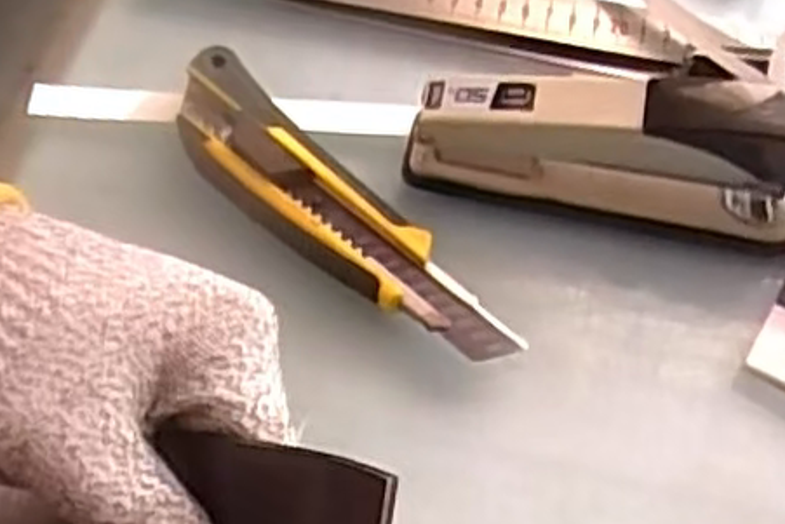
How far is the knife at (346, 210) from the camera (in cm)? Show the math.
Edge pixels: (188, 63), (508, 355)
True size across the view ≈ 15.8 cm
Size in pixels = sqrt((508 - 188)^2 + (355 - 63)^2) = 433 px
Focal length ≈ 1140 px
Depth = focal length * true size / size in pixels = 1140 * 15.8 / 433 = 41.6 cm
